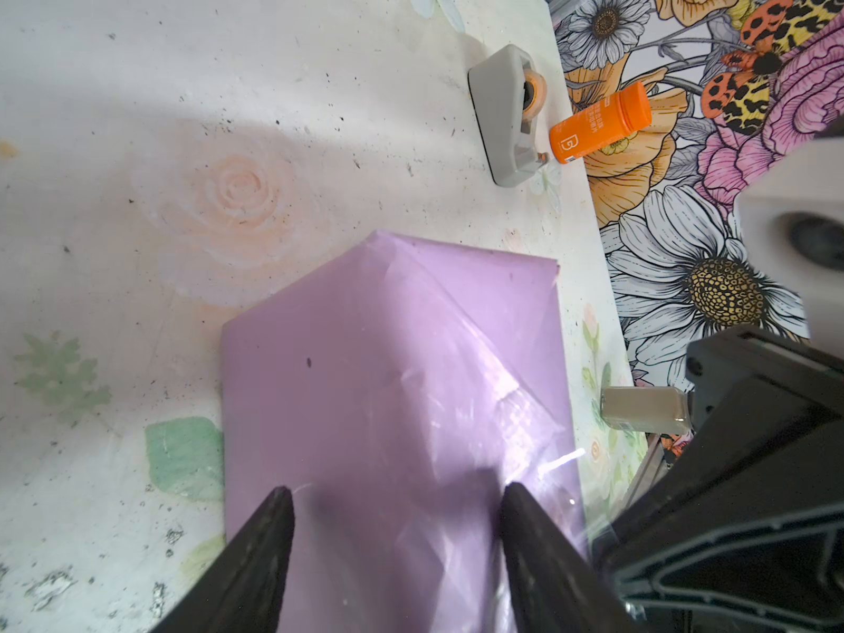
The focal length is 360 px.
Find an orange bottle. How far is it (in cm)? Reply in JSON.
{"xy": [603, 124], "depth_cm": 44.8}
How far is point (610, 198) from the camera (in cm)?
62.7
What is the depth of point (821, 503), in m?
0.092
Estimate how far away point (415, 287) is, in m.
0.082
